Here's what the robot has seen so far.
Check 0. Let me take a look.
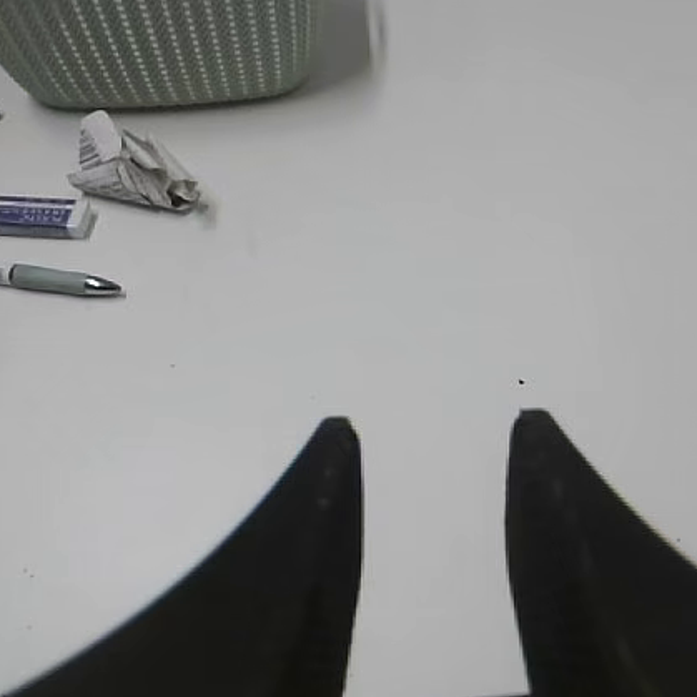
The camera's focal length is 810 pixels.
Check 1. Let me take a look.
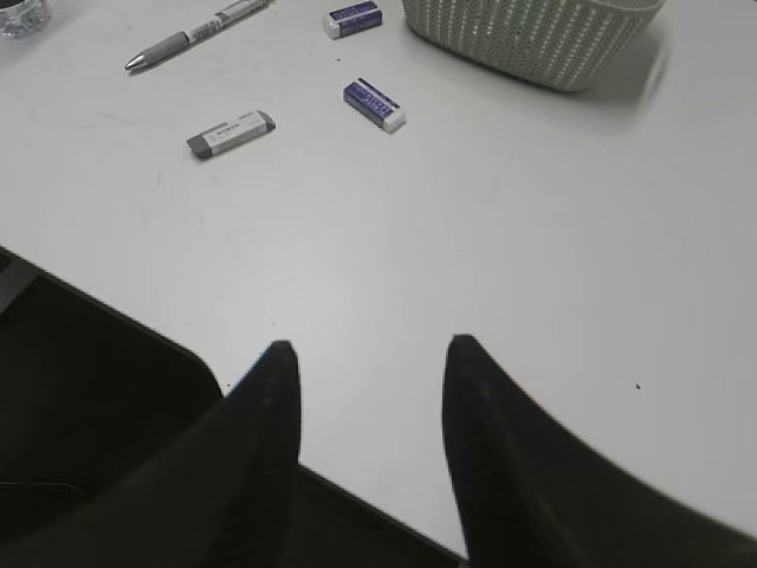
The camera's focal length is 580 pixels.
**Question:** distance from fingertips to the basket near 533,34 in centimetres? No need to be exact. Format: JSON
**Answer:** {"value_cm": 39}

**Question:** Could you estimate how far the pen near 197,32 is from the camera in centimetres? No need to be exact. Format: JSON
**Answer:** {"value_cm": 47}

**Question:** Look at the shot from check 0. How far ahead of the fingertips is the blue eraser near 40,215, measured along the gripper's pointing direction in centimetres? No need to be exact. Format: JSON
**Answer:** {"value_cm": 32}

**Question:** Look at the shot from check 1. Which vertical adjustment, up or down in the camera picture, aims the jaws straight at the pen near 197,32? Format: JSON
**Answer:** {"value": "up"}

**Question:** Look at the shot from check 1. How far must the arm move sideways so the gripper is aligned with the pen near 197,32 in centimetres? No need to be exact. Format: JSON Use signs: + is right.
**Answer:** {"right_cm": -14}

